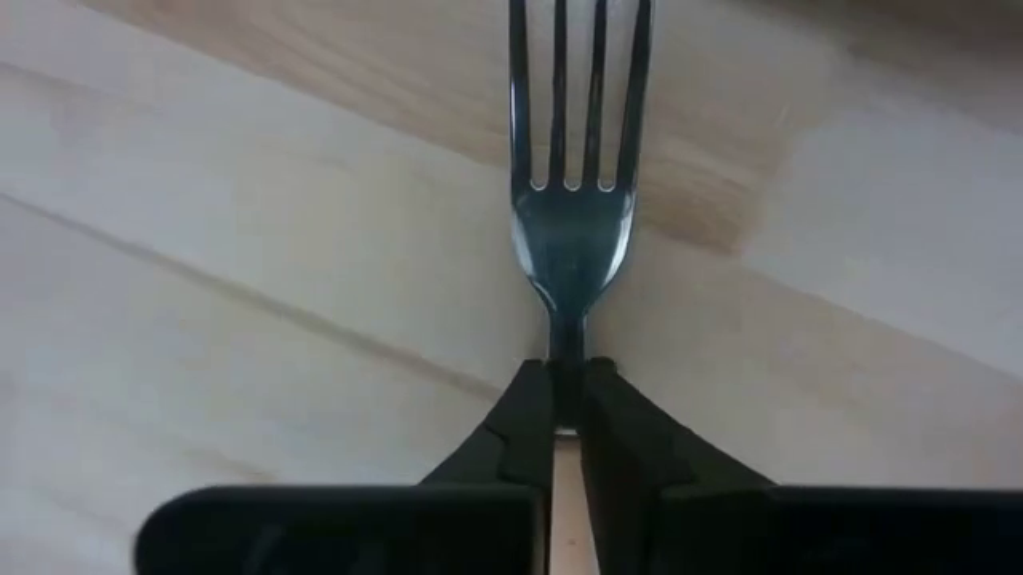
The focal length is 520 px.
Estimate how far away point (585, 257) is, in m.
0.10
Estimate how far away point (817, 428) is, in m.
0.11
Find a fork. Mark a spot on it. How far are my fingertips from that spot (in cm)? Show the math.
Where the fingertips would meet: pixel (564, 378), depth: about 10.9 cm
Fork: pixel (569, 218), depth: about 9.9 cm
Forward = object depth - fingertip depth = 9.9 - 10.9 = -1.0 cm
Right of the fingertips: about 0.0 cm
Down from the fingertips: about -3.2 cm
Total distance = sqrt(forward^2 + right^2 + down^2) = sqrt((-1.0)^2 + 0.0^2 + (-3.2)^2) = 3.4 cm
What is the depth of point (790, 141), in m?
0.09
